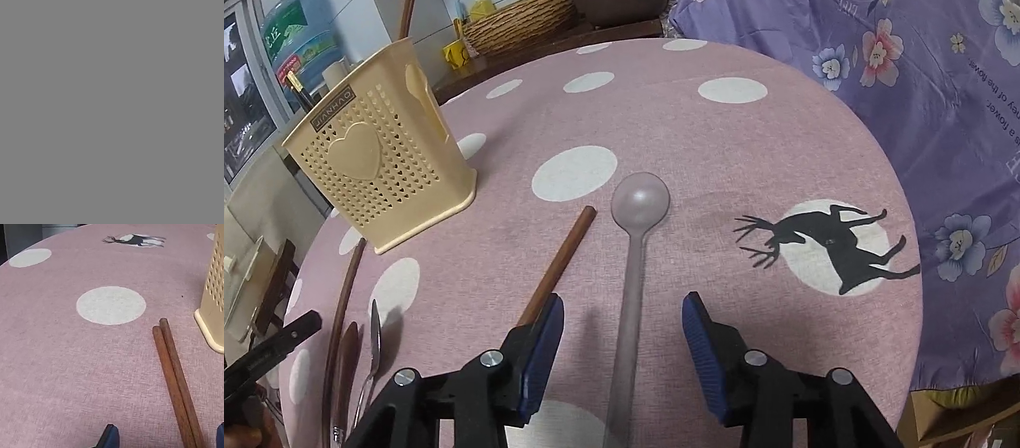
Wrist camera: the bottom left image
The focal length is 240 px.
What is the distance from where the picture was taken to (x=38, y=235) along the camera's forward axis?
90.3 cm

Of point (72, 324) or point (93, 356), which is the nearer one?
point (93, 356)

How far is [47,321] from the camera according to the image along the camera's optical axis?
0.225m

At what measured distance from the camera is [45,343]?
202 millimetres

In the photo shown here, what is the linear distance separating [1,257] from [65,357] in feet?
2.344

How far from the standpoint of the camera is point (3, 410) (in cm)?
15.3

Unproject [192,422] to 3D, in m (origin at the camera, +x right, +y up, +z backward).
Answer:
(0.050, -0.055, -0.137)

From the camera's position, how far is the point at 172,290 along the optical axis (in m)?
0.263

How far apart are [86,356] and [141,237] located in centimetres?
30.1

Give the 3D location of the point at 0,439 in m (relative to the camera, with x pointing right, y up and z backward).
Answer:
(-0.079, -0.064, -0.136)

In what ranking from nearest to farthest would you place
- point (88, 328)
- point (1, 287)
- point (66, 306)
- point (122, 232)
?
point (88, 328)
point (66, 306)
point (1, 287)
point (122, 232)

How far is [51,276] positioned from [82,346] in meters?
0.140

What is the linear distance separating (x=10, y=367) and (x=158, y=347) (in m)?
0.123

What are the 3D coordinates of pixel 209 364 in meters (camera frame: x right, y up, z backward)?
(0.078, -0.022, -0.177)

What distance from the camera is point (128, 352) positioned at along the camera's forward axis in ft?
0.622

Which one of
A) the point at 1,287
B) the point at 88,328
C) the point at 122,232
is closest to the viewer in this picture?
the point at 88,328

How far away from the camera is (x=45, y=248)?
1.232 ft

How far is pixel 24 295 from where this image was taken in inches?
10.36

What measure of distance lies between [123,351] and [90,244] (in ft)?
0.831

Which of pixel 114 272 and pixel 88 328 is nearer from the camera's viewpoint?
pixel 88 328

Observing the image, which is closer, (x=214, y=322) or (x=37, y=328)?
(x=214, y=322)

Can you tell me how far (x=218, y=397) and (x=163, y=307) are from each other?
0.366 feet

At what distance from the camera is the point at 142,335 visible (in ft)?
0.671
